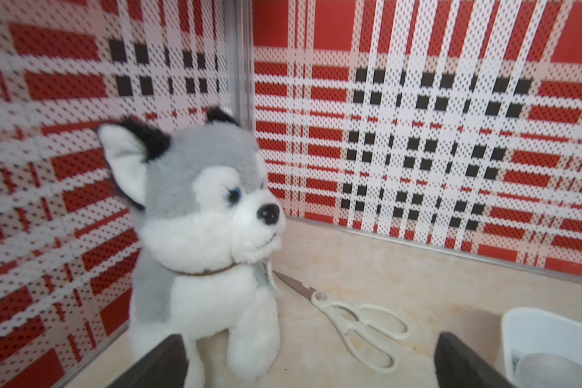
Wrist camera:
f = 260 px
- How far away along the pointing direction is the plush dog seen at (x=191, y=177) from the gripper fingertips?
A: 13.5 centimetres
B: 9.1 centimetres
- B: 9.1 centimetres
- How far does the hand have to reach forward to get level with the scissors?
A: 9.9 centimetres
B: 18.0 centimetres
C: 32.7 centimetres
- B: 18.0 centimetres
- Operator check: the scissors left or right of TCP?
A: left
B: right
- B: right
- Should the hand be moved left or right to match up with the plush dog?
A: left
B: right
- A: left
- Does pointing the jaws straight at the plush dog require an upward or a downward shift in the gripper camera image?
A: up
B: down
- A: up
